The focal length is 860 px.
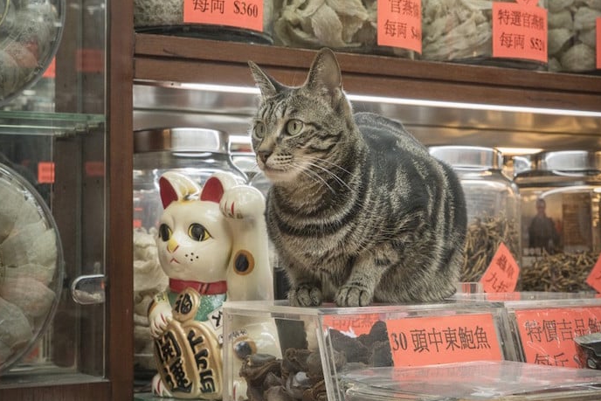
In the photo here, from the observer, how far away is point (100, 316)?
113 centimetres

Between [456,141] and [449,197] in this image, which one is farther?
[456,141]

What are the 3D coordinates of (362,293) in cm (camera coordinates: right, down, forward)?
(7, 11, 101)

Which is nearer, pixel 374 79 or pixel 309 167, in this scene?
pixel 309 167

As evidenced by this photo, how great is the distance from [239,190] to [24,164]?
0.29 m

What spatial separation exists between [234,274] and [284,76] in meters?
0.30

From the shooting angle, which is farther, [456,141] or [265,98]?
[456,141]

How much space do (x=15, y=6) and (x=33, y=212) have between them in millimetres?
257

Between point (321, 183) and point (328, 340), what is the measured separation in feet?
0.73

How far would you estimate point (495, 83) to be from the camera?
1.39 meters

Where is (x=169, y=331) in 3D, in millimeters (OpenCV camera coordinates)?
(-181, 181, 1182)

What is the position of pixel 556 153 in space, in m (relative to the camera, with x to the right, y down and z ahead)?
(0.50, -0.09, 1.68)

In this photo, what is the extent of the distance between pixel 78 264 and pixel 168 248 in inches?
4.8

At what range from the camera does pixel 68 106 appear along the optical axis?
117 centimetres

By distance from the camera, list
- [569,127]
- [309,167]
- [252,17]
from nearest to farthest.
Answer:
[309,167] → [252,17] → [569,127]

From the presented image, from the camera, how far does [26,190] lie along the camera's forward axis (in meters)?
1.08

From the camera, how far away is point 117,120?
1.13 m

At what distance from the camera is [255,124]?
1085 millimetres

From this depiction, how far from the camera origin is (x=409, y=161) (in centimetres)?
113

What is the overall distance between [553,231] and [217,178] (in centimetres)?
77

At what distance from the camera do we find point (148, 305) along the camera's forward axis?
52.1 inches

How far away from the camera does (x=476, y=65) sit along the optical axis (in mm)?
1390

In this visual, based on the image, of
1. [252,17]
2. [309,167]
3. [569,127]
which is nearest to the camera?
[309,167]
